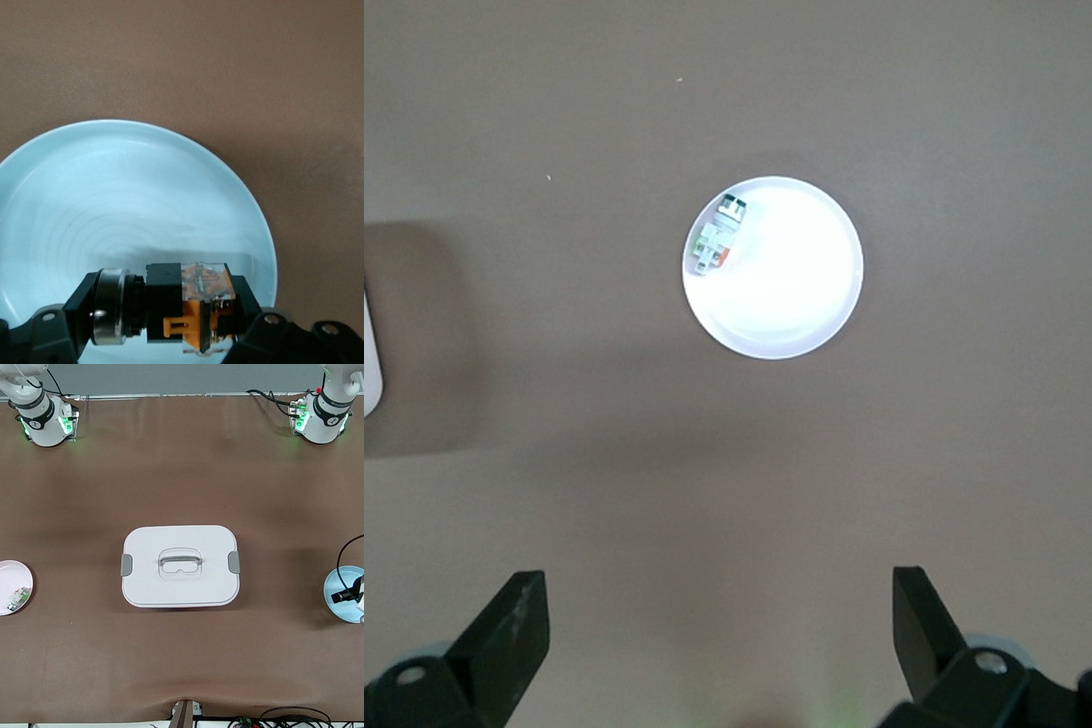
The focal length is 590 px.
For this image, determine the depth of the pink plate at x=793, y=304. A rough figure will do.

616 mm

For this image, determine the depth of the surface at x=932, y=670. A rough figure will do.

113 mm

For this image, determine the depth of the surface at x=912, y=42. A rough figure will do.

566 mm

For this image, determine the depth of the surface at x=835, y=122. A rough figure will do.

585 mm

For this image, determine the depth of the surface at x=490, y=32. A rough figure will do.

602 mm

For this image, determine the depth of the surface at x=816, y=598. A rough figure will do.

674 mm

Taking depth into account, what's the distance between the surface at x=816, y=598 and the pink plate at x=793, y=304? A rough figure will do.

342 mm

